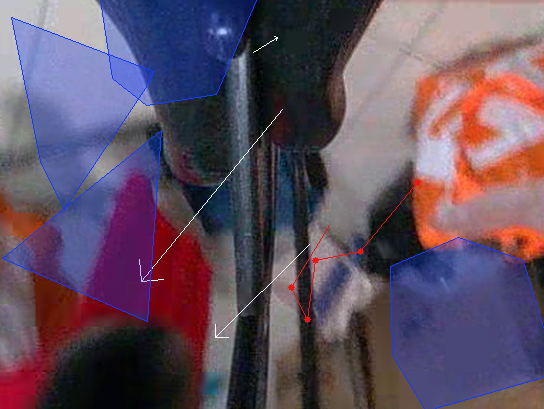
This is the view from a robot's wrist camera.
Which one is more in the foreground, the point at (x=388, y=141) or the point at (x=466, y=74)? the point at (x=466, y=74)
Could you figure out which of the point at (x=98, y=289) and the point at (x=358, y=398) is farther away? the point at (x=358, y=398)
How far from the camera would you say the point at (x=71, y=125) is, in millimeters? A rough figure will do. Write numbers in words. one thousand ninety-four millimetres
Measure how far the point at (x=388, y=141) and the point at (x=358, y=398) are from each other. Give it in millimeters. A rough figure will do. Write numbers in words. five hundred eighty-three millimetres
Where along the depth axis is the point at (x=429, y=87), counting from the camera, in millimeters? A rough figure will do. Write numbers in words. nine hundred fifty-six millimetres
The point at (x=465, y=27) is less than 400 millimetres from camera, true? nope
